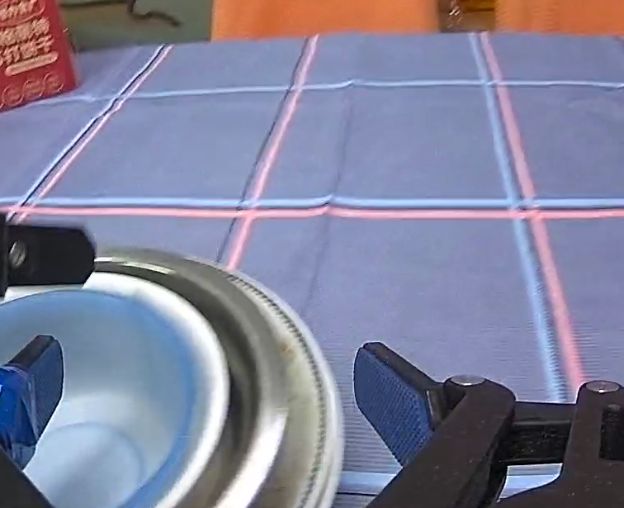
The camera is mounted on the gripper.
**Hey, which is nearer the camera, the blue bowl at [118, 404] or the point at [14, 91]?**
the blue bowl at [118, 404]

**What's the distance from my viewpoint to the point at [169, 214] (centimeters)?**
About 35.2 cm from the camera.

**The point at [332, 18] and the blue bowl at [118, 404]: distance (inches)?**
Looks like 33.0 in.

